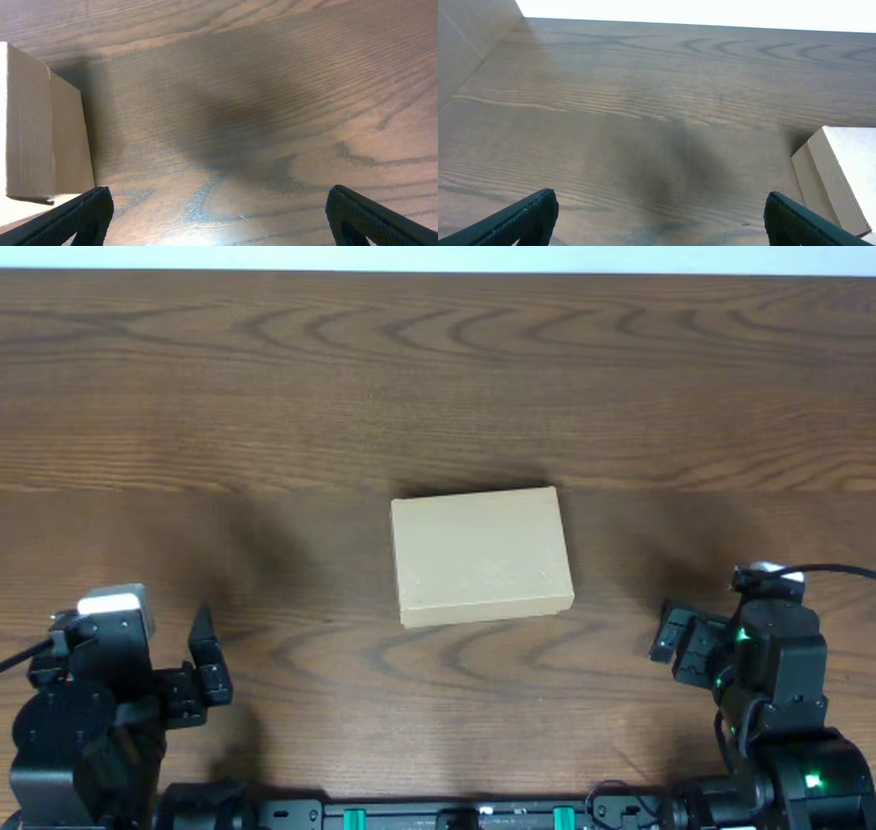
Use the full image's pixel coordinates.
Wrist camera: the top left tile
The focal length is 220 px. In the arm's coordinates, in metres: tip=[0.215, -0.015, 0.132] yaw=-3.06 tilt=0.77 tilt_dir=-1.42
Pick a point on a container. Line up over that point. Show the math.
Container: pixel (41, 130)
Where the gripper would land: (226, 202)
Error right in the image ≈ -0.162 m
Error up in the image ≈ 0.059 m
Image right, in the arm's axes = (cos(yaw), sin(yaw)) = (cos(-3.06), sin(-3.06)) = (-0.997, -0.082)
Image up, in the arm's axes = (-sin(yaw), cos(yaw)) = (0.082, -0.997)
Move = error right * image right + error up * image up = -0.162 * (-0.997, -0.082) + 0.059 * (0.082, -0.997) = (0.166, -0.046) m
Goal = tip + move = (0.215, -0.015) + (0.166, -0.046) = (0.381, -0.061) m
Distance to move = sqrt(0.166^2 + (-0.046)^2) = 0.172 m
Lined up already (within 0.02 m)? 0.172 >= 0.02, so no
